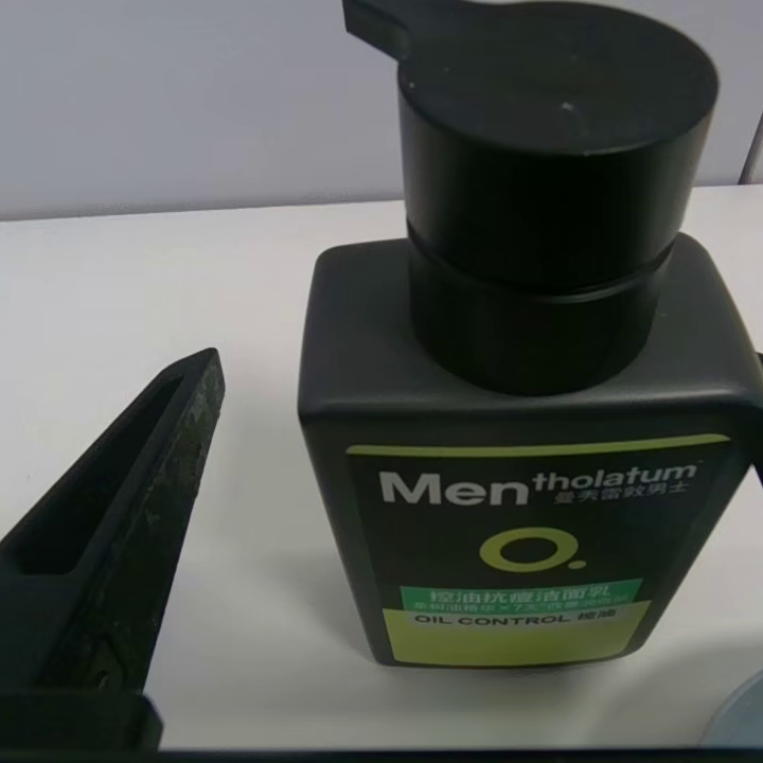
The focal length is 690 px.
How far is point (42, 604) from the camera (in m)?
0.069
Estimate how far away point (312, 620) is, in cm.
17.1
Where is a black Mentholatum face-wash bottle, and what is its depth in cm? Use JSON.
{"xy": [536, 406], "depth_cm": 8.5}
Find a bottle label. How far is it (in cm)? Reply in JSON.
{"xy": [527, 533], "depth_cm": 10.5}
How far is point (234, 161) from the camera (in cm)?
27.7
